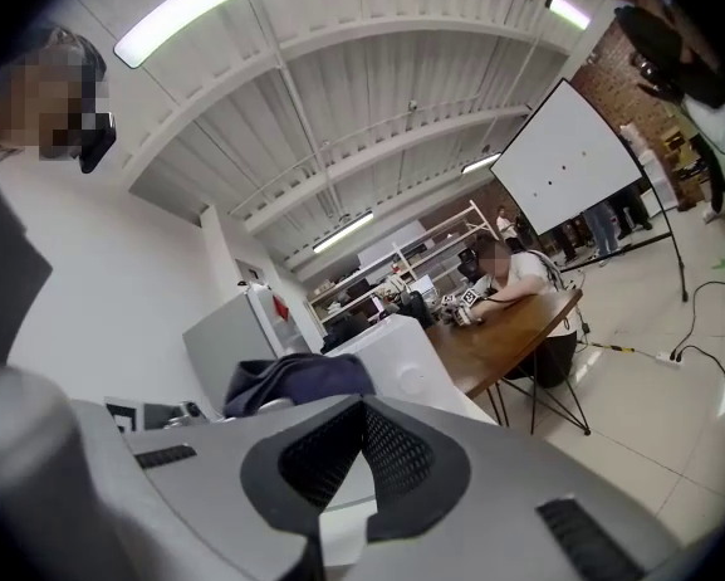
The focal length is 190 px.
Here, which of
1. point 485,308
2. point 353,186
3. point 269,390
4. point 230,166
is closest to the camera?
point 269,390

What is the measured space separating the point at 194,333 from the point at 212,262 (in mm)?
1024

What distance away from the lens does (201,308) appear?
1197mm

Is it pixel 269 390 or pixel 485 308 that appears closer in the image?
pixel 269 390

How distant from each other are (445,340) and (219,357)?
3.956 feet

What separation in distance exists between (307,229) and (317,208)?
1.705ft

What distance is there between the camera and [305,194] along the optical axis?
86.67 inches

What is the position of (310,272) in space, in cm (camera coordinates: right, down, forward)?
(-111.3, -39.7, 402.0)

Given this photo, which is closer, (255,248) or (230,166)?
(230,166)

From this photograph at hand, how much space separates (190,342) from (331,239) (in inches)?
99.58

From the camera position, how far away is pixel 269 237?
9.342ft

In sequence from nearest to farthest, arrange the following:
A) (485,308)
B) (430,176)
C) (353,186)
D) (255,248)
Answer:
1. (485,308)
2. (255,248)
3. (353,186)
4. (430,176)

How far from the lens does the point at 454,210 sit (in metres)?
4.294

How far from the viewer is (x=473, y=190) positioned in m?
4.296

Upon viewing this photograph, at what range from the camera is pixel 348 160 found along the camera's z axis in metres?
2.204

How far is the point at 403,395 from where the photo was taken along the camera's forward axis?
23.5 centimetres

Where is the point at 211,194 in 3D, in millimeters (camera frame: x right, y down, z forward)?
(-1582, -1024, 1582)

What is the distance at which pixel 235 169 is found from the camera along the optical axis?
152.1cm

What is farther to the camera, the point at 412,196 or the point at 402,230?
the point at 402,230

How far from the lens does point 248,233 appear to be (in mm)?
2206

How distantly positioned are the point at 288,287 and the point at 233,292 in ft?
5.598

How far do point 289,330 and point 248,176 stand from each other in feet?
5.740

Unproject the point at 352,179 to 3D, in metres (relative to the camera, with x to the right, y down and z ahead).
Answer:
(-0.156, -1.702, 2.680)
